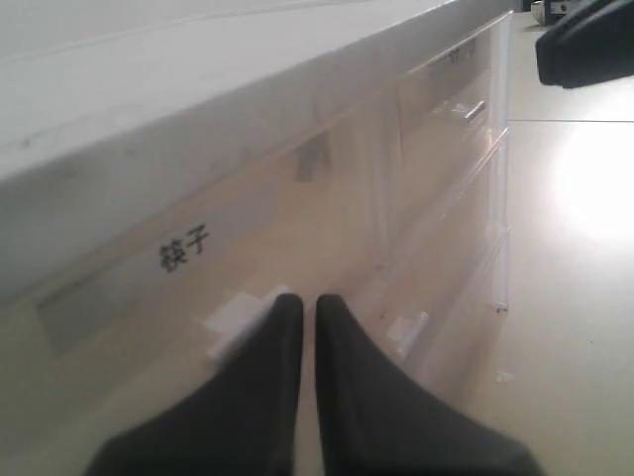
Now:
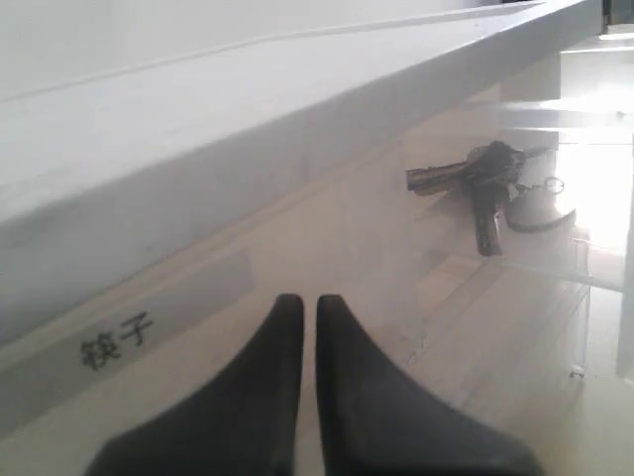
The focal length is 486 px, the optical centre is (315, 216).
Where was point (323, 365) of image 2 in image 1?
on the gripper
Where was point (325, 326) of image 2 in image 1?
on the gripper
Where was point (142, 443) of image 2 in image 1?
on the gripper
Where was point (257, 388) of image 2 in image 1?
on the gripper
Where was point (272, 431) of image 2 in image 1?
on the gripper
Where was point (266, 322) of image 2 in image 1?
on the gripper
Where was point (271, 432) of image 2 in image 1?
on the gripper
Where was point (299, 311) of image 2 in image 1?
on the gripper
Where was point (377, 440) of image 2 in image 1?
on the gripper
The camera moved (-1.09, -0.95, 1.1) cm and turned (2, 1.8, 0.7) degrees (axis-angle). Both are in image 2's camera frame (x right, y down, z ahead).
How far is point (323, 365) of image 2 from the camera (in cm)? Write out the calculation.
Same point in image 1: it moves with the camera, so can't triangulate
Depth by eye ≈ 9.3 cm
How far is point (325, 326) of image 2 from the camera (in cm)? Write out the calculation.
Same point in image 1: it moves with the camera, so can't triangulate
Depth by eye ≈ 9.8 cm
